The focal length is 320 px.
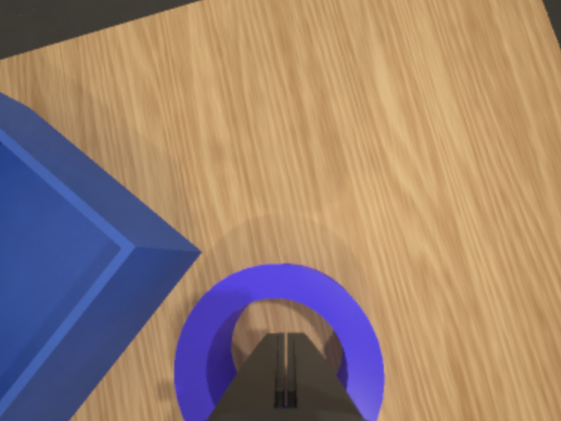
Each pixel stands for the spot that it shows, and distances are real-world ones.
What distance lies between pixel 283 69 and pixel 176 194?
12.4 centimetres

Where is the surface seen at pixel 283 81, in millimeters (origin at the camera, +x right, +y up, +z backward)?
(2, 97, -243)

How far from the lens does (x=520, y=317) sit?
7.68 inches

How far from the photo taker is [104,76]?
0.26 metres

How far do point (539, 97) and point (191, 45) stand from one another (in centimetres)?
25.6

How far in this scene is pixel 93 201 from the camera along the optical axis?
16.5cm

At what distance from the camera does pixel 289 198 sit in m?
0.23

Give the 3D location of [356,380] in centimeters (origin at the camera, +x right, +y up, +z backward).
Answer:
(3.9, -8.7, -15.8)

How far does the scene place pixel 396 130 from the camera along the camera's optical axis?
0.23 meters

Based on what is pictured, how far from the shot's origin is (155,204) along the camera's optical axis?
24.0 centimetres

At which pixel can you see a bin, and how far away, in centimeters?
(12, 283), 24.2 centimeters

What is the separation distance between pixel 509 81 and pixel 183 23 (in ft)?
0.81

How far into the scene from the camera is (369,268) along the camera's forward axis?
21.2 centimetres

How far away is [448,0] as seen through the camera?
0.23 metres

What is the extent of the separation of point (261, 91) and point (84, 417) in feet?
0.88
